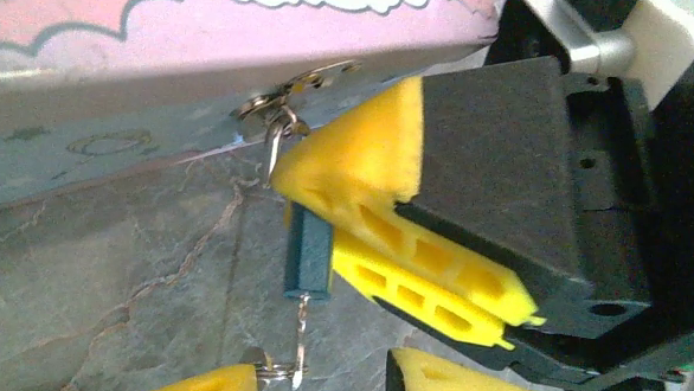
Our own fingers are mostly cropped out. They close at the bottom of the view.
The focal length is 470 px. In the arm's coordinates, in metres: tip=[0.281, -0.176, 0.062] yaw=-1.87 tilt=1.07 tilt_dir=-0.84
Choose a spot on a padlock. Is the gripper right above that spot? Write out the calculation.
Padlock: at (307, 257)
Where the gripper would land: (194, 380)
Offset right in the image: about -0.001 m
Offset up in the image: about 0.025 m
Image right, in the arm's axes = (cos(yaw), sin(yaw)) = (cos(-1.87), sin(-1.87)) = (-0.295, -0.956)
Image up, in the arm's axes = (-sin(yaw), cos(yaw)) = (0.956, -0.295)
Move = offset right * image right + offset up * image up = -0.001 * (-0.295, -0.956) + 0.025 * (0.956, -0.295) = (0.024, -0.006) m
New position = tip + move = (0.281, -0.176) + (0.024, -0.006) = (0.305, -0.182) m
Length of the move = sqrt(0.024^2 + (-0.006)^2) = 0.025 m
Lined up (within 0.02 m)? 0.025 >= 0.02, so no
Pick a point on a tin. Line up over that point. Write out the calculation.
Tin: at (120, 23)
Where the gripper would land: (194, 380)
Offset right in the image: about -0.054 m
Offset up in the image: about 0.044 m
Image right, in the arm's axes = (cos(yaw), sin(yaw)) = (cos(-1.87), sin(-1.87)) = (-0.295, -0.956)
Image up, in the arm's axes = (-sin(yaw), cos(yaw)) = (0.956, -0.295)
Move = offset right * image right + offset up * image up = -0.054 * (-0.295, -0.956) + 0.044 * (0.956, -0.295) = (0.058, 0.039) m
New position = tip + move = (0.281, -0.176) + (0.058, 0.039) = (0.339, -0.137) m
Length of the move = sqrt(0.058^2 + 0.039^2) = 0.070 m
Lined up before moving (within 0.02 m)? 0.070 >= 0.02, so no
